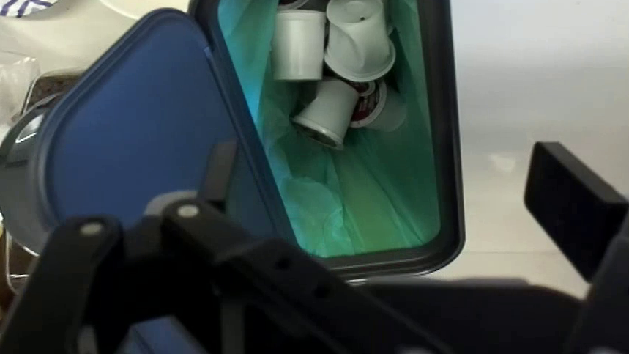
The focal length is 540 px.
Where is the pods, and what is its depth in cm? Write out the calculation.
Pixel: (358, 33)
Endpoints: (329, 34), (389, 36)
Size in the image = √((389 - 329)² + (36 - 34)²) = 60 px
Real size ≈ 4.0 cm
Distance = focal length · real size / size in the image = 540 · 4.0 / 60 = 36.0 cm
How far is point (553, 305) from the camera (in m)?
0.090
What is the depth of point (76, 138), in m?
0.184
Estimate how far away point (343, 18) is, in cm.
34.7
